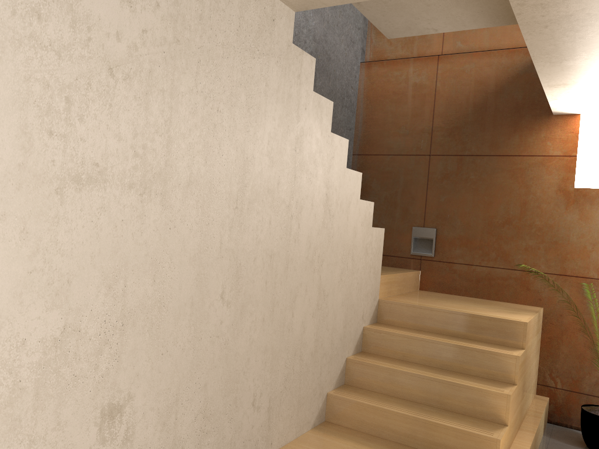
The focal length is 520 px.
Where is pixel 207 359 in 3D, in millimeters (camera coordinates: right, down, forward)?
(-400, 589, 2268)

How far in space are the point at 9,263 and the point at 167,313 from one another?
0.68m

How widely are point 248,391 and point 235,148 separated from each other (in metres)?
1.19

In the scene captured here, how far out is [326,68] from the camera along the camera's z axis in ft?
15.2

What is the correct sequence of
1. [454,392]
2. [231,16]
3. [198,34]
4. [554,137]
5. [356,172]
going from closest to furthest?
[198,34], [231,16], [454,392], [356,172], [554,137]

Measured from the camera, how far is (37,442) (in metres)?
1.60

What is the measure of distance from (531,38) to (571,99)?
4.28 feet

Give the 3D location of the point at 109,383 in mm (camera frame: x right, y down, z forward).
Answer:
(-666, 559, 1819)

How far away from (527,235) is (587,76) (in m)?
1.51

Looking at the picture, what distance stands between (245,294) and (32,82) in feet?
4.37

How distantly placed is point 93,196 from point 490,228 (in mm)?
3660

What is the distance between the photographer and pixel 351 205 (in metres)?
3.42

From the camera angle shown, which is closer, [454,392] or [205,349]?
[205,349]

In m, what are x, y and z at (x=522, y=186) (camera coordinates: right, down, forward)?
(1.89, -0.33, 4.40)

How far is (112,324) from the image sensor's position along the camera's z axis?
181 cm

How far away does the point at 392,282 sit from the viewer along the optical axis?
4.19 meters

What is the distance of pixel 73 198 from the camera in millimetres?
1641

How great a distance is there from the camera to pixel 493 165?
4.53 m

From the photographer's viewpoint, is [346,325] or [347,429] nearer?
[347,429]

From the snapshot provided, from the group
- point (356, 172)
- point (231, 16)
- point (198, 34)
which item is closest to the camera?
point (198, 34)

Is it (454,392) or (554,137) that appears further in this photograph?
(554,137)

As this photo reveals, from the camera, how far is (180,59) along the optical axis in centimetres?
199

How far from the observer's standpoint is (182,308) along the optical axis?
2.11 meters
